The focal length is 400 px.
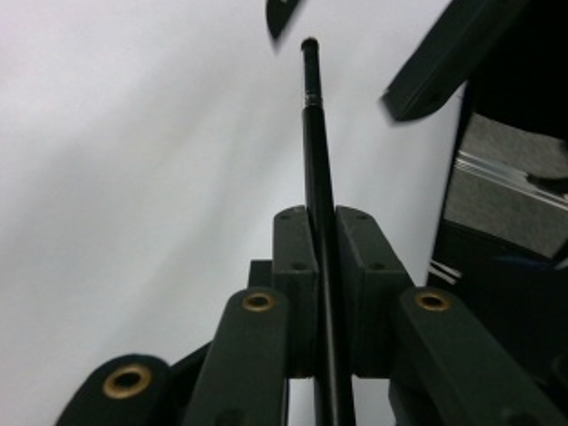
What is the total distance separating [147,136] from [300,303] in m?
0.170

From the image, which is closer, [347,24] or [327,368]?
[327,368]

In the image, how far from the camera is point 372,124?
0.835 ft

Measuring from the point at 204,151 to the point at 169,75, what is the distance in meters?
0.069

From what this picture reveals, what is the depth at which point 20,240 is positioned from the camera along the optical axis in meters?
0.170

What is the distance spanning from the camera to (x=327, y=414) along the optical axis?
0.243ft

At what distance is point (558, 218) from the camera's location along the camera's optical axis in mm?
1226

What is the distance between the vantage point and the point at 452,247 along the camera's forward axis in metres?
0.307

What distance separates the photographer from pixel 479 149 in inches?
54.04

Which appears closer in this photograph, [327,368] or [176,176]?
[327,368]

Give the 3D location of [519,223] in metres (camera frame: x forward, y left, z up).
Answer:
(1.192, -0.722, -0.033)

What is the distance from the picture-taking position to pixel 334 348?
0.081 m

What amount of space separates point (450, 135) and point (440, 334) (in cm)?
23.0

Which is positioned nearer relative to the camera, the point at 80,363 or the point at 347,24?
the point at 80,363

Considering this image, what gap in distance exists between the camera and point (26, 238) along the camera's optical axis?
17.2 centimetres

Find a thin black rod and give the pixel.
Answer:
(314, 149)

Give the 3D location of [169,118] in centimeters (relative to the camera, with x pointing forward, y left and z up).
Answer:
(22.8, 6.6, 5.5)

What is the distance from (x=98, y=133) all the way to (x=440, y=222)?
193 mm
